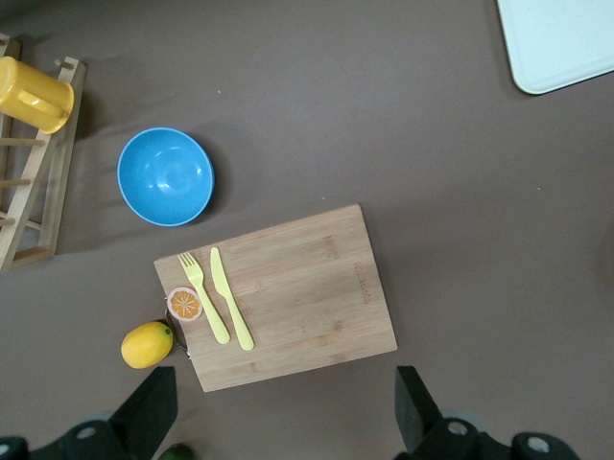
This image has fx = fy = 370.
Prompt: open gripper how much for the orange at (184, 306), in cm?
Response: approximately 5.3 cm

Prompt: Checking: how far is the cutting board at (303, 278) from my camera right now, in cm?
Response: approximately 56.3 cm

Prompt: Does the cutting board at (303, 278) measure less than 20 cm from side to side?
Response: no

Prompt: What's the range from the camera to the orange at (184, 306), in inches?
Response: approximately 22.9 in

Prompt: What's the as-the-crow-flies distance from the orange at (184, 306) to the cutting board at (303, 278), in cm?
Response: approximately 19.4 cm

